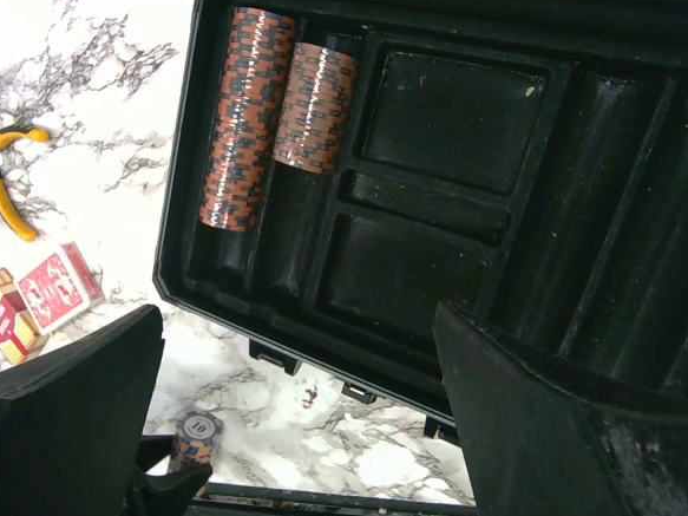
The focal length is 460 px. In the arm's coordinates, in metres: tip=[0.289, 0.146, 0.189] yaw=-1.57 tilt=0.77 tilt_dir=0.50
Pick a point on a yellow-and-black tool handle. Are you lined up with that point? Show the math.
Yellow-and-black tool handle: at (12, 132)
Where the gripper would land if lowered vertically: (414, 235)
Gap right in the picture ≈ -0.373 m
Gap up in the picture ≈ 0.075 m
Picture right, in the arm's axes = (cos(yaw), sin(yaw)) = (cos(-1.57), sin(-1.57)) = (0.001, -1.000)
Picture up, in the arm's axes = (-sin(yaw), cos(yaw)) = (1.000, 0.001)
Move = gap right × picture right + gap up × picture up = -0.373 × (0.001, -1.000) + 0.075 × (1.000, 0.001) = (0.075, 0.373) m
Goal = tip + move = (0.289, 0.146) + (0.075, 0.373) = (0.364, 0.519) m
Length of the move = √(0.075² + 0.373²) = 0.380 m
Lined up (within 0.02 m)? 0.380 ≥ 0.02, so no
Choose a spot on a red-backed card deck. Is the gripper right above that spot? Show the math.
Red-backed card deck: at (59, 288)
Where the gripper would land if lowered vertically: (414, 235)
Gap right in the picture ≈ -0.340 m
Gap up in the picture ≈ -0.072 m
Picture right, in the arm's axes = (cos(yaw), sin(yaw)) = (cos(-1.57), sin(-1.57)) = (0.001, -1.000)
Picture up, in the arm's axes = (-sin(yaw), cos(yaw)) = (1.000, 0.001)
Move = gap right × picture right + gap up × picture up = -0.340 × (0.001, -1.000) + (-0.072) × (1.000, 0.001) = (-0.072, 0.340) m
Goal = tip + move = (0.289, 0.146) + (-0.072, 0.340) = (0.217, 0.486) m
Length of the move = √((-0.072)² + 0.340²) = 0.348 m
Lined up (within 0.02 m)? 0.348 ≥ 0.02, so no
